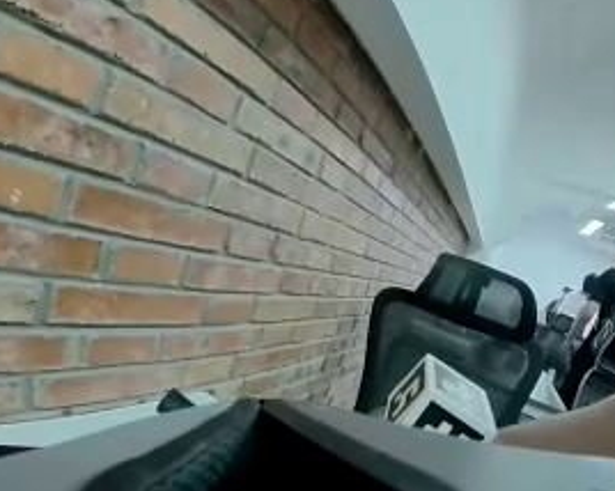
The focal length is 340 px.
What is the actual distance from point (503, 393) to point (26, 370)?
1.044 meters

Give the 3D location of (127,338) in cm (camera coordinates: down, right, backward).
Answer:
(12.4, -23.2, -40.6)

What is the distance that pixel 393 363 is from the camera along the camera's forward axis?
35.79 inches

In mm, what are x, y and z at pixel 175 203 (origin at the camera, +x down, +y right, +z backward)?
(-54, -165, -410)

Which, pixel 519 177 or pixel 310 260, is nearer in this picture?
pixel 310 260

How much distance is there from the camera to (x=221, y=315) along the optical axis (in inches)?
21.70

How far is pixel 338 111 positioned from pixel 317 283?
14.88 inches

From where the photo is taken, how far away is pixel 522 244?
3.658m

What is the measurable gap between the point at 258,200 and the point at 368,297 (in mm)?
687

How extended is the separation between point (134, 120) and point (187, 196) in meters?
0.121

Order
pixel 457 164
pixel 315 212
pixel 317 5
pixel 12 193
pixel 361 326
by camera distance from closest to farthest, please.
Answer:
pixel 12 193 < pixel 317 5 < pixel 315 212 < pixel 457 164 < pixel 361 326

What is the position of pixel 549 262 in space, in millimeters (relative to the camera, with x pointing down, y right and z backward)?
(196, 2670, -3531)

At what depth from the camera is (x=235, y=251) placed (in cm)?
53.0

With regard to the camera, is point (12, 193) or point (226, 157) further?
point (226, 157)

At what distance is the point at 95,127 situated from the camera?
0.972ft

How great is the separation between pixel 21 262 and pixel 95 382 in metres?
0.196

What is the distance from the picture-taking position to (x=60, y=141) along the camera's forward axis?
10.69 inches

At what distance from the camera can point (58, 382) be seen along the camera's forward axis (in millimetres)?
334

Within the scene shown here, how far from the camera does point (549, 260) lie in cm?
351.8

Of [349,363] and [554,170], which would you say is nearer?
[349,363]

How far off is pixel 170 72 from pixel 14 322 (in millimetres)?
326

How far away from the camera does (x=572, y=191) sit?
8.043ft

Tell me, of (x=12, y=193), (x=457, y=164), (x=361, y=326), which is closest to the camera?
(x=12, y=193)
